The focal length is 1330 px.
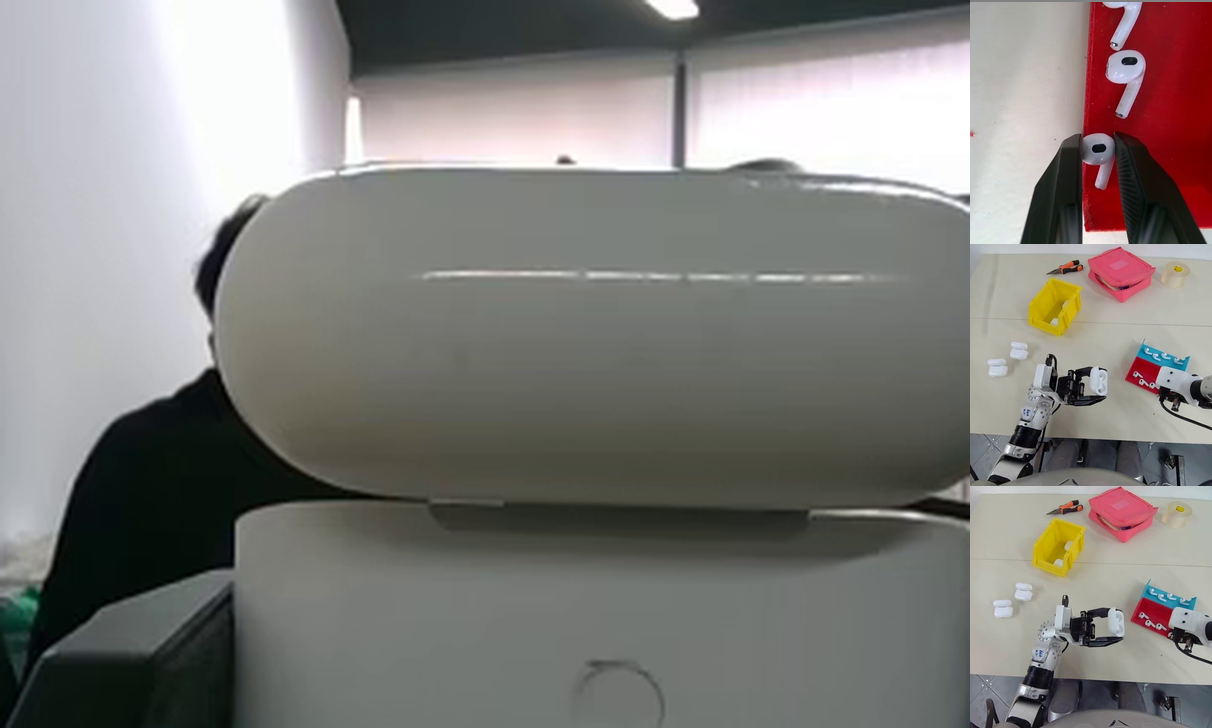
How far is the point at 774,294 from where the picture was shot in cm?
7.7

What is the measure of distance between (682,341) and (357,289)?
1.9 centimetres

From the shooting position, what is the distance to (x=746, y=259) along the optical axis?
0.078 metres

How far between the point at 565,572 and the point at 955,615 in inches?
1.04

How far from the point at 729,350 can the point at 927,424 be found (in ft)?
0.043

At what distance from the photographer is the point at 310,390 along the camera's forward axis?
0.082 metres

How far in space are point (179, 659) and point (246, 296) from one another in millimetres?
23

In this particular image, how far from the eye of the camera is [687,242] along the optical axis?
7.8 cm

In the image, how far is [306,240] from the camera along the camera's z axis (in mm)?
83

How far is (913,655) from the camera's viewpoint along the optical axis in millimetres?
82

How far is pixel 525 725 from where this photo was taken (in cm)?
8.0

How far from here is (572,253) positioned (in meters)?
0.078

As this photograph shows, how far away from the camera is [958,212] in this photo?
82 millimetres

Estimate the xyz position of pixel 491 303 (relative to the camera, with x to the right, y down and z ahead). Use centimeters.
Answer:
(0.0, -0.3, 7.8)

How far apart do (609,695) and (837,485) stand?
0.019 m

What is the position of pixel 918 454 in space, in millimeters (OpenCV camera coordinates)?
(26, 6, 79)

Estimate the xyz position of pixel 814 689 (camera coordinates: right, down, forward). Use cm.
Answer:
(2.0, 2.0, 8.0)
